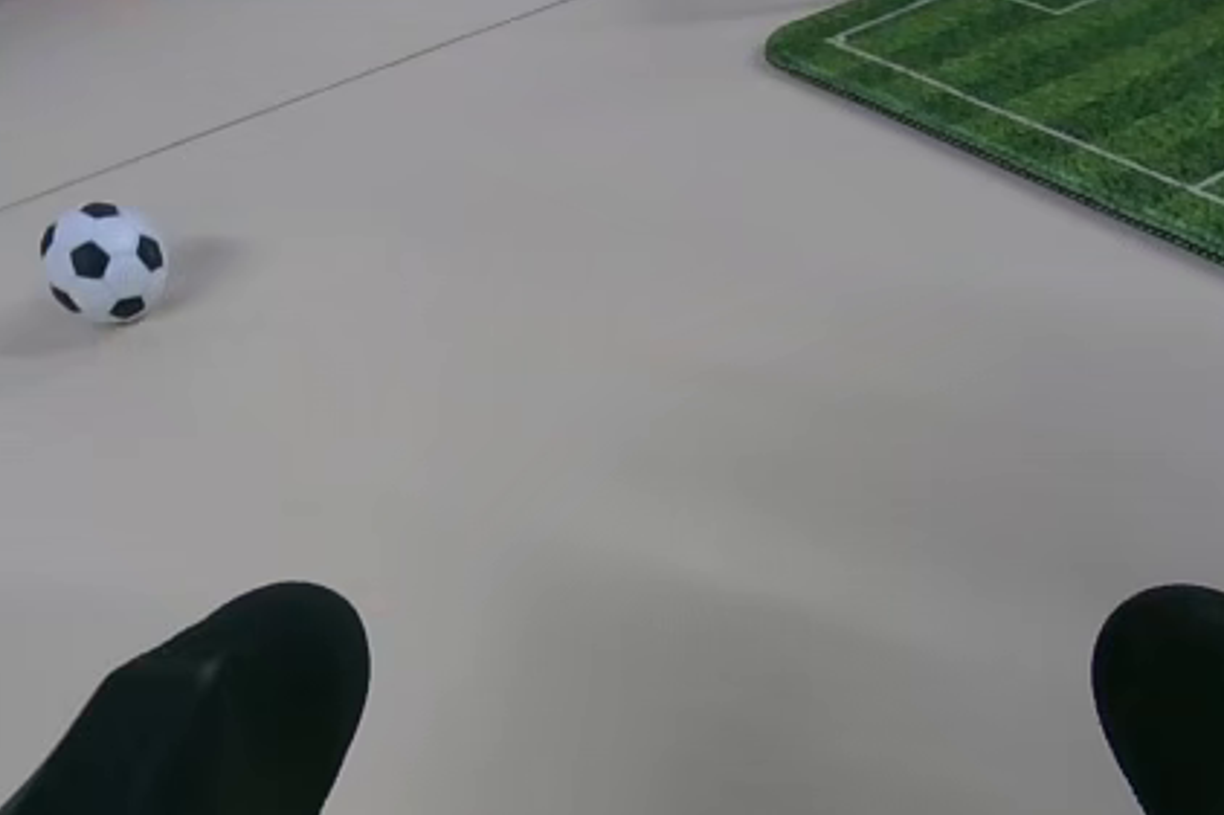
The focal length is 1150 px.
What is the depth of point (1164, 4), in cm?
28.3
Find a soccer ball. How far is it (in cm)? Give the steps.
Pixel: (105, 256)
Edge pixels: (44, 263), (166, 263)
Span in the image = 166 - 44 = 122 px
True span: about 2.3 cm
Distance from the camera = focal length * true span / span in the image = 1150 * 2.3 / 122 = 21.7 cm
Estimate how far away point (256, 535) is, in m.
0.177
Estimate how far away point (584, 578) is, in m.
0.162
